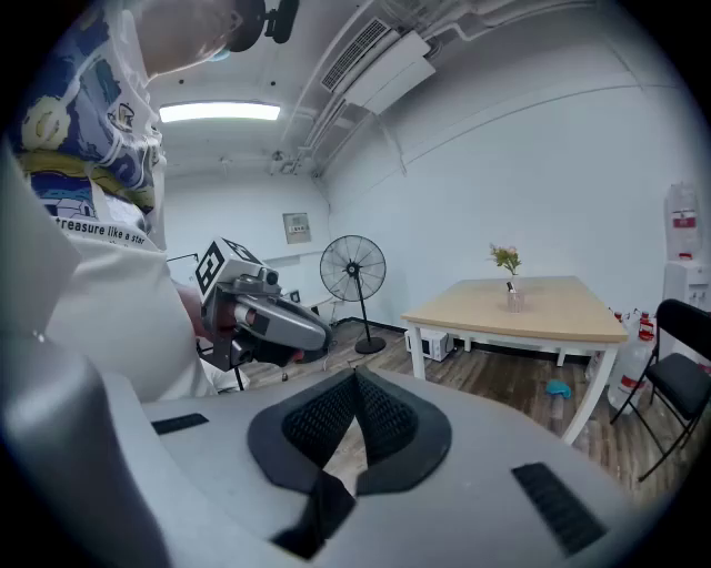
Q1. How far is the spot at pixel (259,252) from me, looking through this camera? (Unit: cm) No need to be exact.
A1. 238

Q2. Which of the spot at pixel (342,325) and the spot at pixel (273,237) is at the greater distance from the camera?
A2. spot at pixel (342,325)

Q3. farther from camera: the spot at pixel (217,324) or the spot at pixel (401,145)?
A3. spot at pixel (401,145)

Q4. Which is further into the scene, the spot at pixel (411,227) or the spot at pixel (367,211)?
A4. spot at pixel (367,211)

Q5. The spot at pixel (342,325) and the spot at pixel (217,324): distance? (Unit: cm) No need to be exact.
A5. 296

